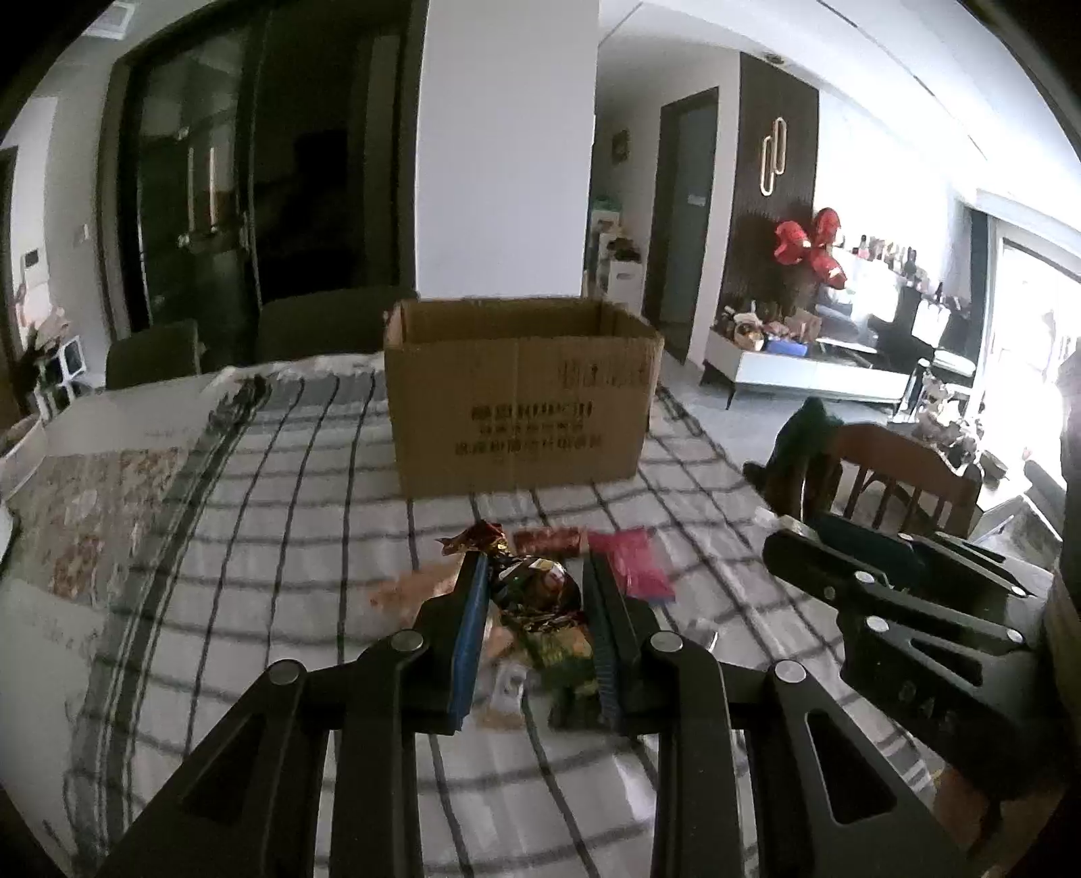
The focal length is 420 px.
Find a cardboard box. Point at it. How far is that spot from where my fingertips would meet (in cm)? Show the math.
Where the fingertips would meet: pixel (535, 567), depth ≈ 13.1 cm
Cardboard box: pixel (505, 394), depth ≈ 33.2 cm
Forward = object depth - fingertip depth = 33.2 - 13.1 = 20.1 cm
Right of the fingertips ≈ -2.5 cm
Down from the fingertips ≈ -8.7 cm
Distance = √(forward² + right² + down²) = √(20.1² + (-2.5)² + (-8.7)²) = 22.0 cm
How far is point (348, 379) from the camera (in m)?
0.61
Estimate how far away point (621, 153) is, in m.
3.34
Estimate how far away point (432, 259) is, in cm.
129.1
